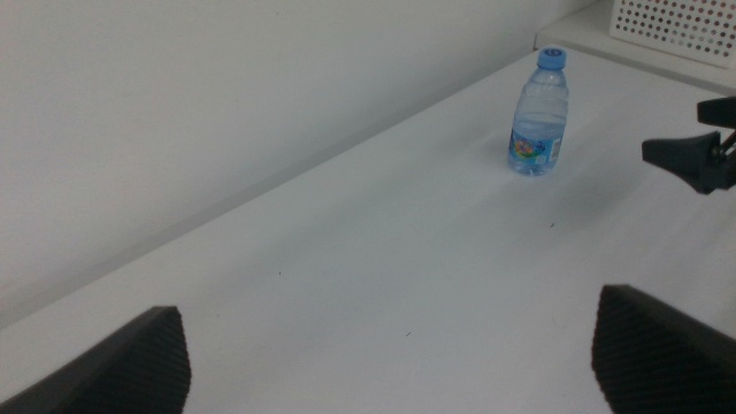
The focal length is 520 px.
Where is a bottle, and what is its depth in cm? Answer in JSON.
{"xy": [539, 113], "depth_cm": 64.8}
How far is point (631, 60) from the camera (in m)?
0.922
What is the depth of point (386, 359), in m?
0.493
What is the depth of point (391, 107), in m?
0.845
